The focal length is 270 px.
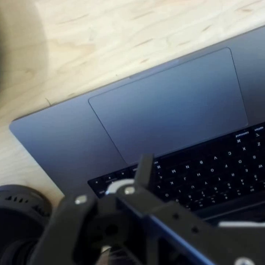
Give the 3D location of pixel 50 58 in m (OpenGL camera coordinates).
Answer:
(-0.084, 0.078, -0.300)

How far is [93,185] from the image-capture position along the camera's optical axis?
1.218ft

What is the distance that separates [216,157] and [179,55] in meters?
0.14

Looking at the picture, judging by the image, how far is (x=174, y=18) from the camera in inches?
10.58

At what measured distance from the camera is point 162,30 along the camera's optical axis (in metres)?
0.28

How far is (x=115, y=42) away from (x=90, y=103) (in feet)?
0.24

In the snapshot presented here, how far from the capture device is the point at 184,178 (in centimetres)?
35.9

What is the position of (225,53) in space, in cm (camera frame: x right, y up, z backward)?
(9.7, 8.3, -27.2)

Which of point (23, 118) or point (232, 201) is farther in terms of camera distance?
point (232, 201)

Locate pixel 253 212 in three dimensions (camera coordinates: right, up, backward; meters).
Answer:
(0.175, -0.117, -0.371)

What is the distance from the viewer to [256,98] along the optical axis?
29.4cm

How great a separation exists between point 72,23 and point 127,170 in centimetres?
18.3

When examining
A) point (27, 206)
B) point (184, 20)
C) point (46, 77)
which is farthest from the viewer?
point (27, 206)

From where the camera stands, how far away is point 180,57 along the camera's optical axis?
28.6 centimetres

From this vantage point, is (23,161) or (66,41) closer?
(66,41)

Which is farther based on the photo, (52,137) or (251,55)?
(52,137)

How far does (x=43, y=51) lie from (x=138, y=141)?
141 mm

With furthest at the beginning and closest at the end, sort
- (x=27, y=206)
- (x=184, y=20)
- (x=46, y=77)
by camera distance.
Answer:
1. (x=27, y=206)
2. (x=46, y=77)
3. (x=184, y=20)

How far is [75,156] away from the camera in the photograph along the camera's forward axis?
0.35m

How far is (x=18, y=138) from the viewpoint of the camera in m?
0.34

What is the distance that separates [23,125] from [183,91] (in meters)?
0.19

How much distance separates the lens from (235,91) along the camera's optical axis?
11.50 inches
